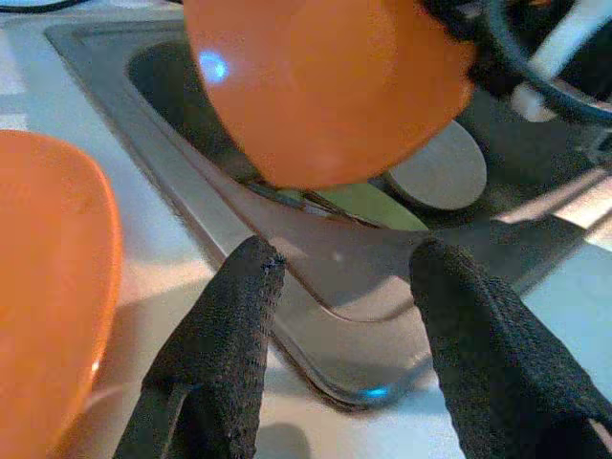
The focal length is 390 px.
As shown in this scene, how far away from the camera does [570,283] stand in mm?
186

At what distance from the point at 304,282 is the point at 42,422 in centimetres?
9.2

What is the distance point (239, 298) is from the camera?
74 mm

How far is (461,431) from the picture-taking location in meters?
0.073

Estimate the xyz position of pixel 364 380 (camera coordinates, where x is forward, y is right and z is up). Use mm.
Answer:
(124, 19, -48)

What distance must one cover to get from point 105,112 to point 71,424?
0.211 m

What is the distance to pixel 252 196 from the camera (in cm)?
19.7

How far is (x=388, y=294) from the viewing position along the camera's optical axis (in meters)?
0.155

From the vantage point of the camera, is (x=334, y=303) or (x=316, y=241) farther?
(x=316, y=241)

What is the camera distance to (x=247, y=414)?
0.069 metres

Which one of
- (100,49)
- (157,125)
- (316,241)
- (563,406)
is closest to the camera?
(563,406)

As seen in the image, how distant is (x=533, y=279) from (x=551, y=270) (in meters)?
0.020

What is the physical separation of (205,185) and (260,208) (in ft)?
0.105

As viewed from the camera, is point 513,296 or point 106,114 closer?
point 513,296

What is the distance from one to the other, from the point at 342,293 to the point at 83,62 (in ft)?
0.941

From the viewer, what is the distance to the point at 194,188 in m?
0.194

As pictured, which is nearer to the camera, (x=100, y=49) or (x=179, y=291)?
(x=179, y=291)

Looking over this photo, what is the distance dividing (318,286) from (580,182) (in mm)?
215

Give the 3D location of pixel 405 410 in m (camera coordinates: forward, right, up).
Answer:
(0.127, 0.033, -0.059)

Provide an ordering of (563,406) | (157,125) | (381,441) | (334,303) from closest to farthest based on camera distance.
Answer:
(563,406) < (381,441) < (334,303) < (157,125)

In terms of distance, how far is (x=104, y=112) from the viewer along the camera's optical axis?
253 millimetres

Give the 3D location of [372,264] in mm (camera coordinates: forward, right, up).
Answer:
(168, 29, -14)

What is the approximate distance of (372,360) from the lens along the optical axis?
0.130 metres
